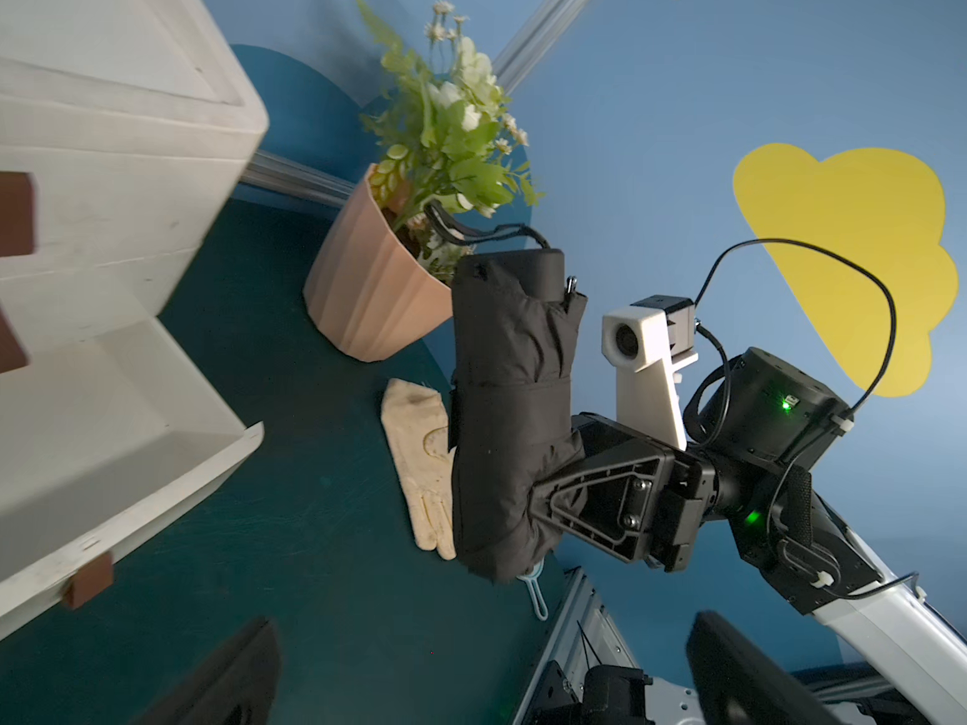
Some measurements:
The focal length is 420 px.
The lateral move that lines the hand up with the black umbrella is 0.5 in right.
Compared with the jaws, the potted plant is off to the left.
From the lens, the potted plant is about 19.2 in away.
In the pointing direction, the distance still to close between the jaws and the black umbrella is 4.9 in.
